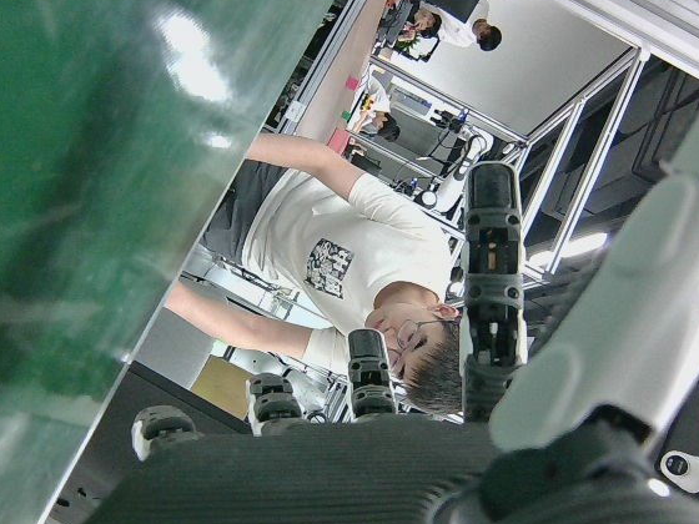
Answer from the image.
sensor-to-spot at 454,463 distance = 9.1 cm
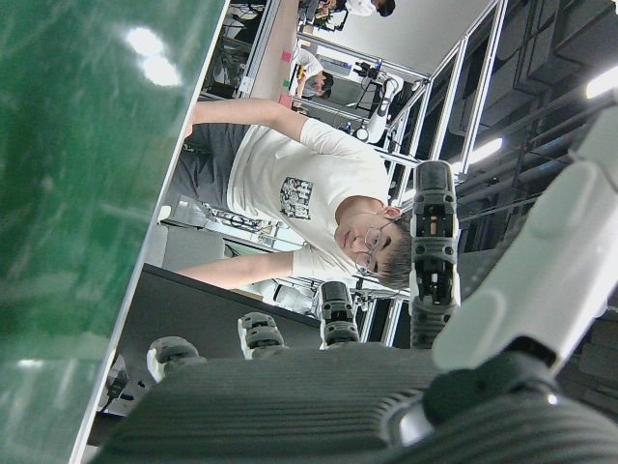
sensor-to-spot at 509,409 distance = 7.4 cm
